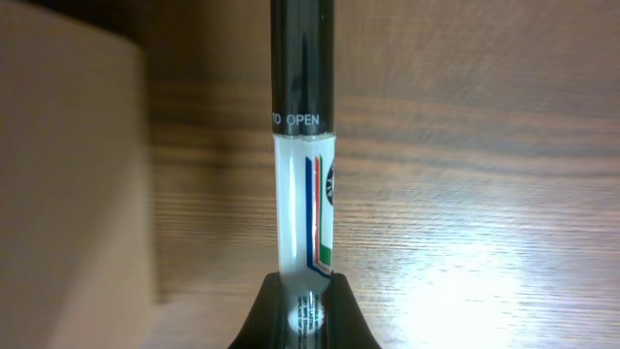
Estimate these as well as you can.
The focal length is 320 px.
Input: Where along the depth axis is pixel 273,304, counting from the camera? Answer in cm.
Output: 7.2 centimetres, roughly.
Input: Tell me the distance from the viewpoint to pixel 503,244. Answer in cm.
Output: It's roughly 16.0 centimetres from the lens.
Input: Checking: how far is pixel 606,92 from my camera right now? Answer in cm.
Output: I'd estimate 14.2 centimetres.
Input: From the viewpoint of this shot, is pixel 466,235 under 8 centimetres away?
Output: no
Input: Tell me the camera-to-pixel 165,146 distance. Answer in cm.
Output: Pixel 165,146 sits about 14.8 centimetres away.
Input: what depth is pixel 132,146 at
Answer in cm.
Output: That's 14.5 centimetres.
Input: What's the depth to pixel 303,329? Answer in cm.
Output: Close to 8.1 centimetres.
